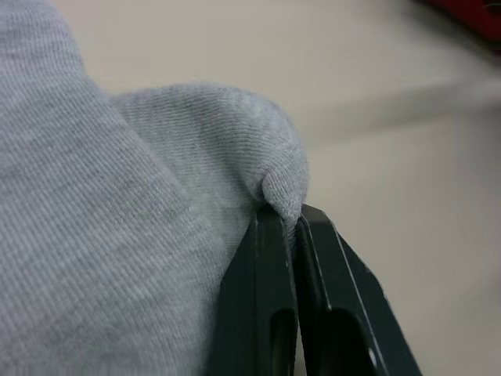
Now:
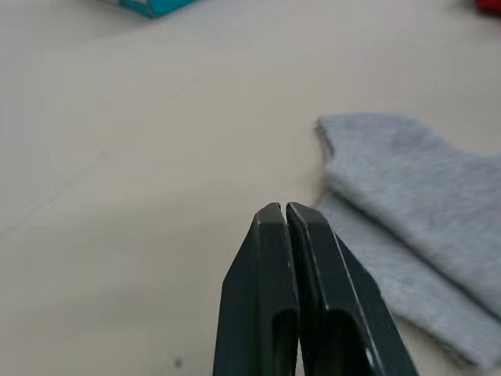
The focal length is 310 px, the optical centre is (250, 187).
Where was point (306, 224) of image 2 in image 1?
on the gripper
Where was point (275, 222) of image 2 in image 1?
on the gripper
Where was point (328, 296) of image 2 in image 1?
on the gripper
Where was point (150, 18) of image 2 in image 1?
out of view
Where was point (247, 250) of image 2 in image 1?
on the gripper
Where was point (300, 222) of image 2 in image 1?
on the gripper
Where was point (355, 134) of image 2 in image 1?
out of view
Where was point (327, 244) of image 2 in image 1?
on the gripper
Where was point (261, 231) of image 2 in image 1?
on the gripper
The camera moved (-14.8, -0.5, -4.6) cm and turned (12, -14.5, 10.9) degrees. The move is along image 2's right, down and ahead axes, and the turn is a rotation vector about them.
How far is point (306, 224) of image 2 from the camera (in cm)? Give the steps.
Same point in image 1: it moves with the camera, so can't triangulate
Estimated depth: about 7.5 cm
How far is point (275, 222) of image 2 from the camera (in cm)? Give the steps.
Same point in image 1: it moves with the camera, so can't triangulate
Estimated depth: about 7.6 cm
